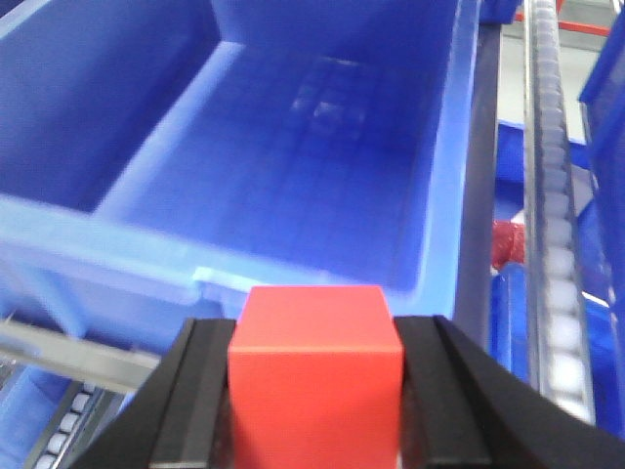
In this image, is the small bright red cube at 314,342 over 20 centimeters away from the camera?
no

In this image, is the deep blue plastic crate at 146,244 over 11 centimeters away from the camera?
yes

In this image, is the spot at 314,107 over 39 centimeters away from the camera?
yes

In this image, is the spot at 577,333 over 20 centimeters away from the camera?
yes

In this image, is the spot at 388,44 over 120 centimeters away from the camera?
no

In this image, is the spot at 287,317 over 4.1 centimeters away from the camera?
yes

